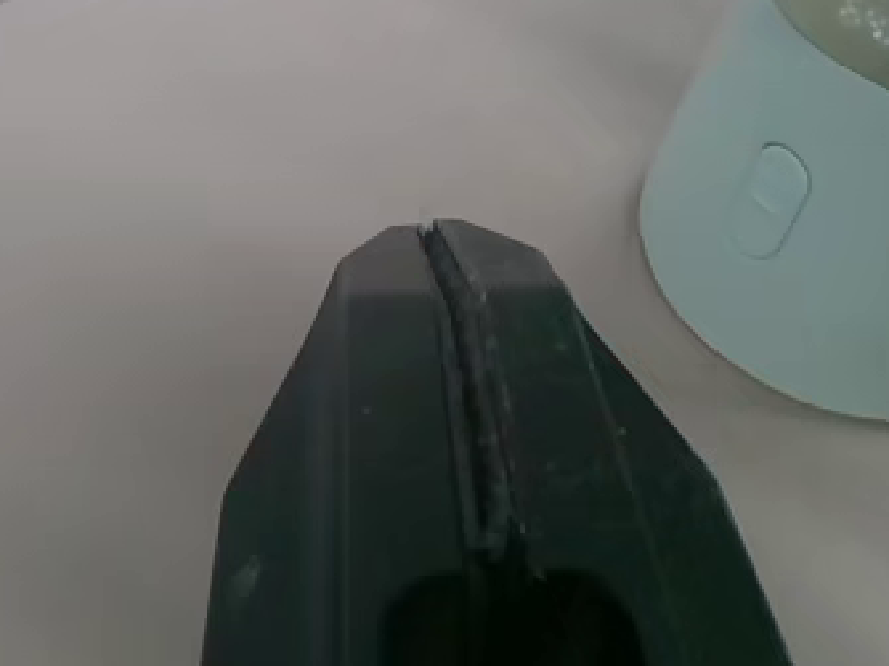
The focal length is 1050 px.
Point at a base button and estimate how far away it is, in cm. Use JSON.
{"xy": [770, 195], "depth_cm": 17.2}
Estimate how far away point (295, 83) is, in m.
0.239
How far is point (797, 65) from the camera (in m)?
0.161
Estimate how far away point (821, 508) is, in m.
0.168
